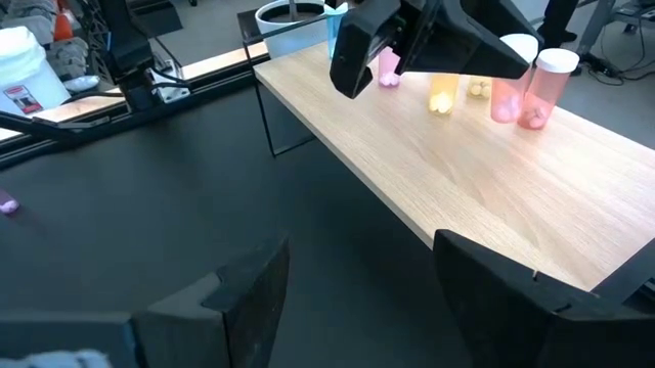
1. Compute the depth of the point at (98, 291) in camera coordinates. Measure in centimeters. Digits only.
37.7
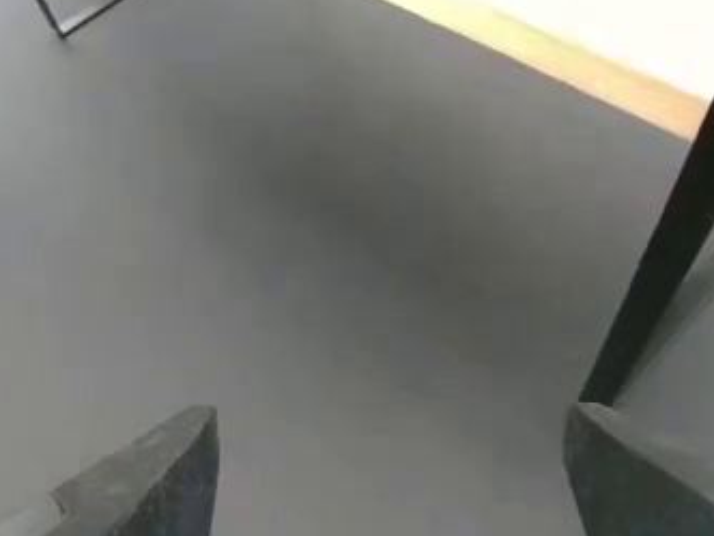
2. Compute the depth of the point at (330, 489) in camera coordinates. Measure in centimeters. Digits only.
24.7
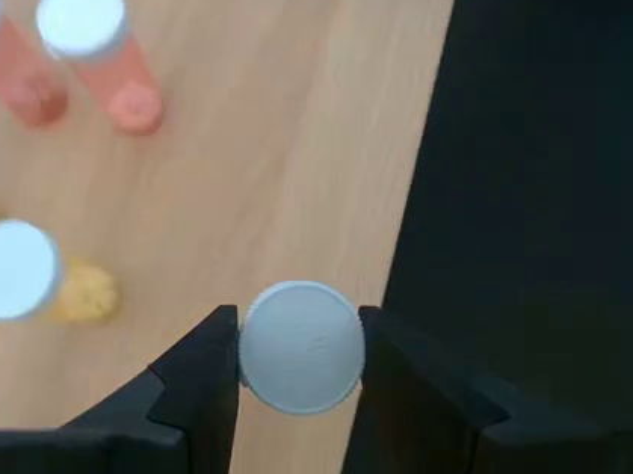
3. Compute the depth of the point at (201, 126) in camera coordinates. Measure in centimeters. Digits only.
19.3
